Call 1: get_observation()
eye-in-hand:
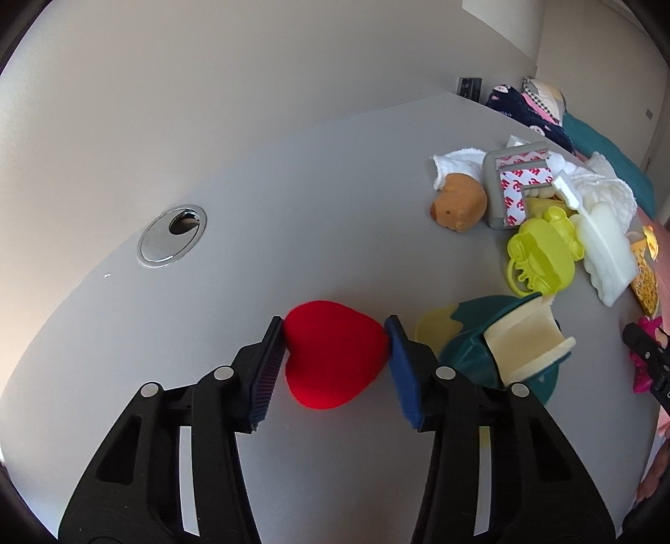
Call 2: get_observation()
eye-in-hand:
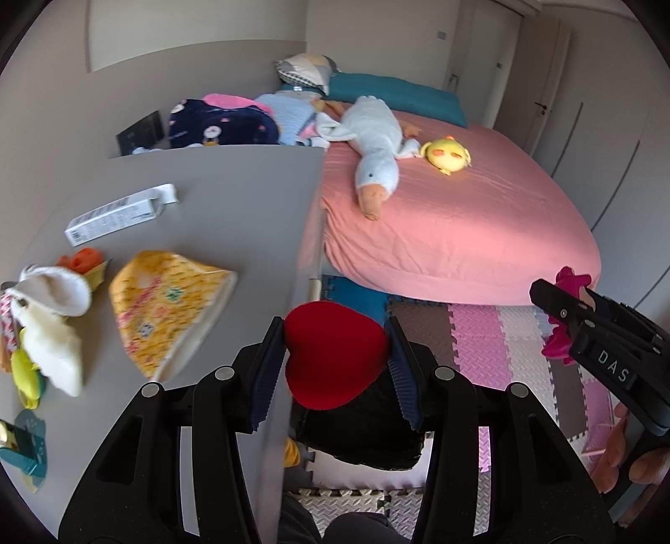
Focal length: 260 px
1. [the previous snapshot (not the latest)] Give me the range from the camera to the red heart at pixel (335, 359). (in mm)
98 mm
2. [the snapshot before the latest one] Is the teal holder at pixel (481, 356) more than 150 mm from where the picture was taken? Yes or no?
No
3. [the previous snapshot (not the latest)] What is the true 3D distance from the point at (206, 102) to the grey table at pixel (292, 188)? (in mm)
107 mm
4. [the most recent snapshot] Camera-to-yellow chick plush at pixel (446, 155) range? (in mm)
938 mm
